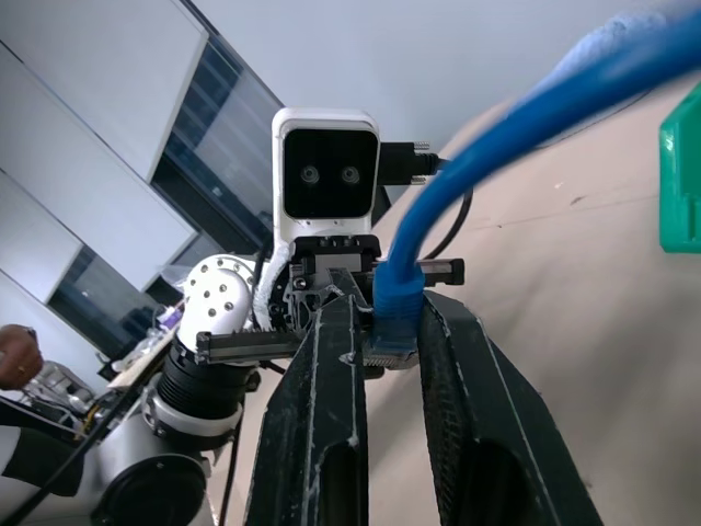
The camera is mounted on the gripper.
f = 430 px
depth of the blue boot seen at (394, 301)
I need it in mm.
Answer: 90 mm.
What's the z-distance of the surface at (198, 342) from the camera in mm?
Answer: 158 mm.
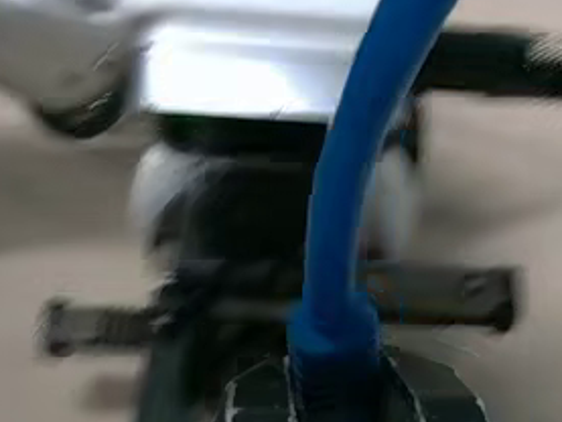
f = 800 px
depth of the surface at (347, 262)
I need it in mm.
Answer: 80 mm.
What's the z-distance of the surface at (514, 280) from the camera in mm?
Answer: 162 mm.
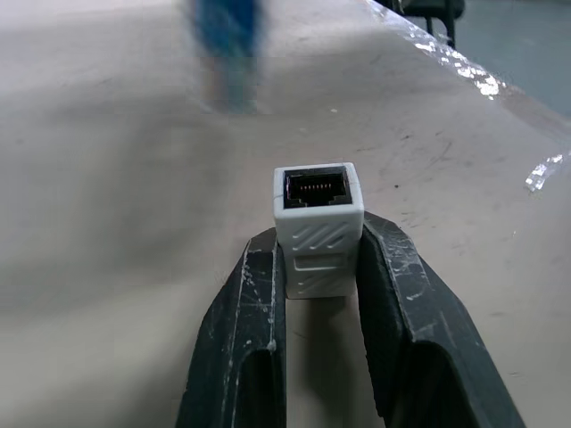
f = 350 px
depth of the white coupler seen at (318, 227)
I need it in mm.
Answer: 80 mm.
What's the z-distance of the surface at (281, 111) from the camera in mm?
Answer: 165 mm.
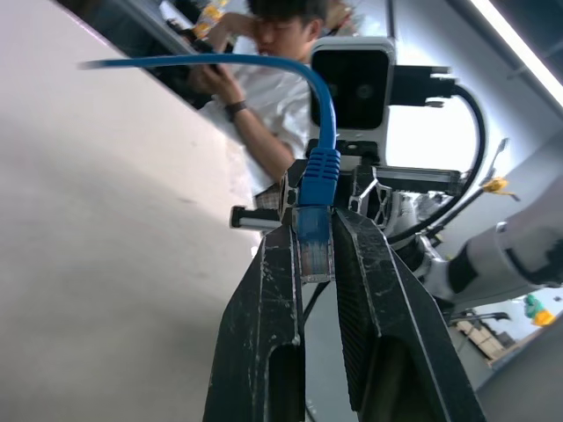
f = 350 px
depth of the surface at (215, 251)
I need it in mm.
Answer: 326 mm.
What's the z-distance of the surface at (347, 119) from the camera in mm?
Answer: 189 mm.
